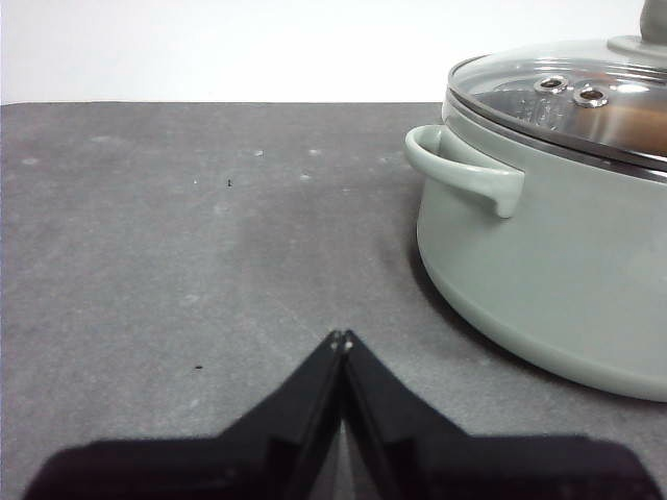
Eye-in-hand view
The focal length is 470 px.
### How far from the camera would you say the spot at pixel [21, 169] is? (Unit: inches)
19.1 in

### How far is it from the spot at pixel [21, 169] over to the spot at pixel [453, 39]? (Unit: inches)
23.3 in

### How far back from the lens is the spot at pixel [233, 108]? (Unit: inches)
26.8 in

### How far is the spot at pixel [216, 333] from me, looking through this camera? (Unit: inches)
11.7 in

